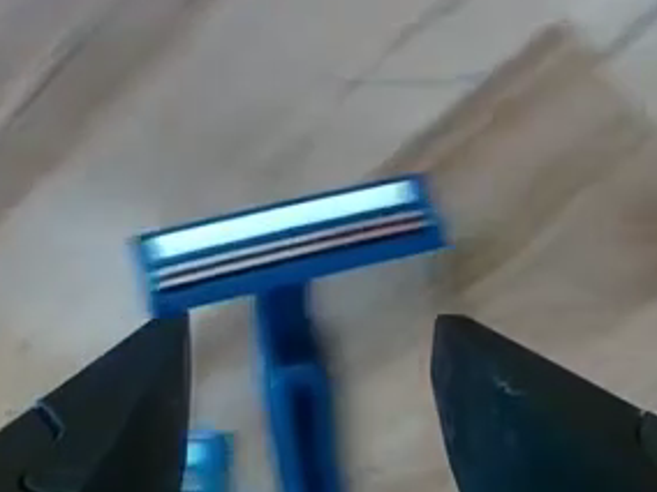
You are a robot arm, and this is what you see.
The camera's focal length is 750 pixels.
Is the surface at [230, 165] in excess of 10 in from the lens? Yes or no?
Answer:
no
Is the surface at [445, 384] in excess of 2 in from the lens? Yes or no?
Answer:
yes
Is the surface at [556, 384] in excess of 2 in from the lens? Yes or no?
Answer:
yes
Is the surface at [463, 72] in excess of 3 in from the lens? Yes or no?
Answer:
yes
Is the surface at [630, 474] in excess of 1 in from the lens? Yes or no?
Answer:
yes
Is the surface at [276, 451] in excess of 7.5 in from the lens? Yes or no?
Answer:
no
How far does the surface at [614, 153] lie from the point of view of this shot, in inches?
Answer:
4.5 in
